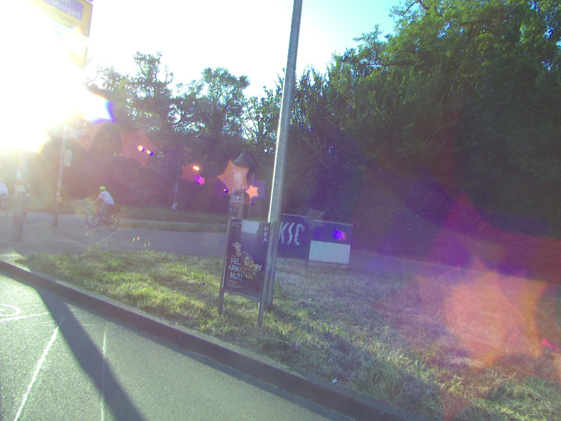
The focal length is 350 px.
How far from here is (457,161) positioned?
14584 mm

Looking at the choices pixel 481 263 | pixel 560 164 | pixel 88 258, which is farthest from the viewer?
pixel 481 263

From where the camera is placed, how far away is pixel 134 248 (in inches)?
379

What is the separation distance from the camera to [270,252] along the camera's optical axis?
3880mm

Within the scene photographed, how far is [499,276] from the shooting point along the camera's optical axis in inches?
516

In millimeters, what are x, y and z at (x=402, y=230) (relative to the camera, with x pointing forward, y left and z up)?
(14880, -5247, -825)

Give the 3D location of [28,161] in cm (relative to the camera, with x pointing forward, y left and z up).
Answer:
(3541, 2580, 481)

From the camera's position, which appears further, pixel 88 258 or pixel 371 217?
pixel 371 217

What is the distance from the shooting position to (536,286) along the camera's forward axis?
1142cm

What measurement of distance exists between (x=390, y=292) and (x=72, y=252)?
687 cm

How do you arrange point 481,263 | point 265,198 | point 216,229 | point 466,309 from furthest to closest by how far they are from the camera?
1. point 265,198
2. point 216,229
3. point 481,263
4. point 466,309

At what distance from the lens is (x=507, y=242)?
13349mm

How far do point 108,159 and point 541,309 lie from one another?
128 feet

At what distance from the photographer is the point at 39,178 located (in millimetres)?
39385

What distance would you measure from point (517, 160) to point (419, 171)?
3.55 m

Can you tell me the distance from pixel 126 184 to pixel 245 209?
26.6 m

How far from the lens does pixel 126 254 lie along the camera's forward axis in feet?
25.7

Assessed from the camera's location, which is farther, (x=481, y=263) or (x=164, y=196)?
(x=164, y=196)

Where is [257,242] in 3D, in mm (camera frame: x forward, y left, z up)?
(4038, 270, -367)

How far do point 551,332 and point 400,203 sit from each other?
10.2 meters

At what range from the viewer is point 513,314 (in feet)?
19.5

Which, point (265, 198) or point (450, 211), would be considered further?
point (265, 198)

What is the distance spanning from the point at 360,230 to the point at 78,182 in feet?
119
